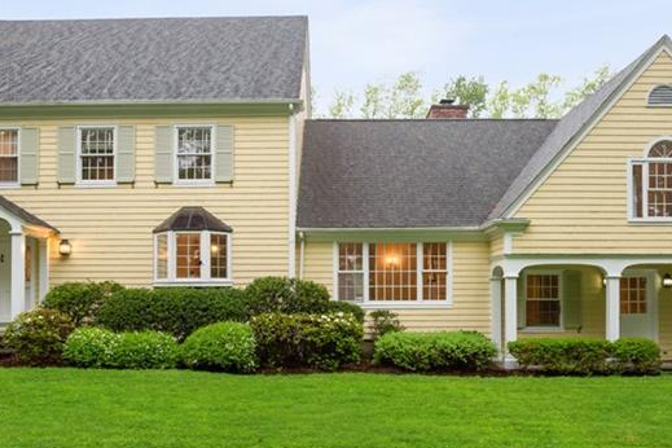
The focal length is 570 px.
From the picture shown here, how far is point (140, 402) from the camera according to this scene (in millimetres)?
8503

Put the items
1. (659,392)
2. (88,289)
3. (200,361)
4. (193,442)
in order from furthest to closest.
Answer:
(88,289) → (200,361) → (659,392) → (193,442)

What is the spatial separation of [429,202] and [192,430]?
1084 cm

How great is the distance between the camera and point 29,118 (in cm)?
1572

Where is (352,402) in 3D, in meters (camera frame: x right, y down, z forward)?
(0.26, 2.86, 8.79)

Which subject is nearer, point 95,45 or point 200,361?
point 200,361

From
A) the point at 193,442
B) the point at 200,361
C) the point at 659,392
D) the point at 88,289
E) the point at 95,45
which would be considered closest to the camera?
the point at 193,442

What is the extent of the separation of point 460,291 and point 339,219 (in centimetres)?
387

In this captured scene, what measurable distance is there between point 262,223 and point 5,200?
647cm

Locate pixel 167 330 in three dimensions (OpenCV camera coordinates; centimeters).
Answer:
(-410, 264, 1358)

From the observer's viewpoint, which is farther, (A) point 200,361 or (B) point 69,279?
(B) point 69,279

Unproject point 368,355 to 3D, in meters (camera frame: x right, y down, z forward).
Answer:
(0.80, 3.33, 13.92)

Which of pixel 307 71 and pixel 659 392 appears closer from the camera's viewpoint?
pixel 659 392

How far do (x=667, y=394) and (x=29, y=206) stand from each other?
15524 millimetres

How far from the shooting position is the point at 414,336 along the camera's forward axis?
41.5 feet

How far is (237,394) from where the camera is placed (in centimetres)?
922

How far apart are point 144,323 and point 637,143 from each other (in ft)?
41.9

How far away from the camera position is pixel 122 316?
44.4 feet

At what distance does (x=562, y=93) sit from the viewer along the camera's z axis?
115ft

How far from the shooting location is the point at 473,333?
13.3 meters

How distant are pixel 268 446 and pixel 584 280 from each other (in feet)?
38.0

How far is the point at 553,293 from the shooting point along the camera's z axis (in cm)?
1546

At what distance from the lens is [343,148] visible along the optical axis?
741 inches
